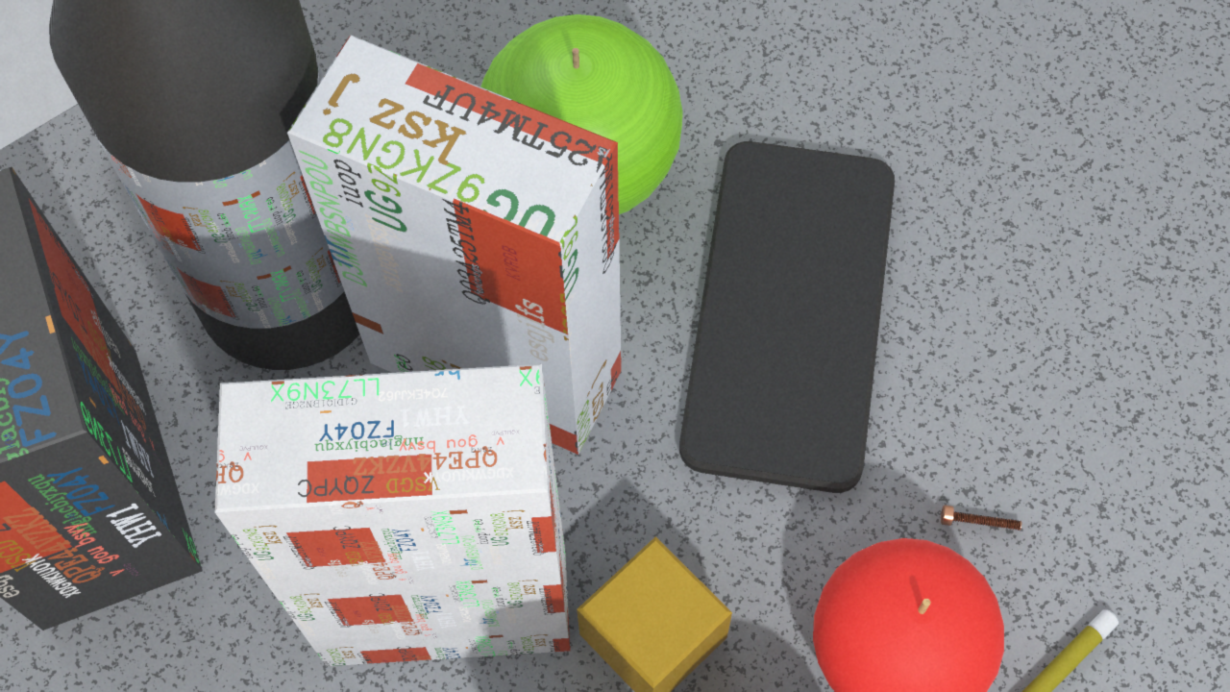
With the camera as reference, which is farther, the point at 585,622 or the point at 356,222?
the point at 585,622

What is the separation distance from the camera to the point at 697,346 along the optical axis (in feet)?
2.148

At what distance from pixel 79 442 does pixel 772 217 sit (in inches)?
11.81

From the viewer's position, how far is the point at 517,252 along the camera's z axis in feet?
1.646

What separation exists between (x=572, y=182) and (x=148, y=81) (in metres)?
0.127

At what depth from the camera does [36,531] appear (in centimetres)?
54.0

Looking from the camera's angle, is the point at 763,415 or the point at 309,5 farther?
the point at 309,5

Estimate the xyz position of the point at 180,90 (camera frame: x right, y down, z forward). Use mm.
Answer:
(-127, -75, 484)

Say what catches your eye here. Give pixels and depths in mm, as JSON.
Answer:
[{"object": "bolt", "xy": [976, 519], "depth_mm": 627}, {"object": "box", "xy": [401, 510], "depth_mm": 456}]

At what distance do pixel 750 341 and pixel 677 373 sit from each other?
31mm

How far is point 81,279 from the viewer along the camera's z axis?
59.0cm

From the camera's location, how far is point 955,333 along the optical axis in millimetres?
664

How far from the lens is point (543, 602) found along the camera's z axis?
0.549 m

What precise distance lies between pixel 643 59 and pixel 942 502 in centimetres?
20.6

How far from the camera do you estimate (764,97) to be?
71.1 cm

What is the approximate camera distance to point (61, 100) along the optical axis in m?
1.637

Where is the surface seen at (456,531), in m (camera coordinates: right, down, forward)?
(-0.045, 0.054, 0.475)
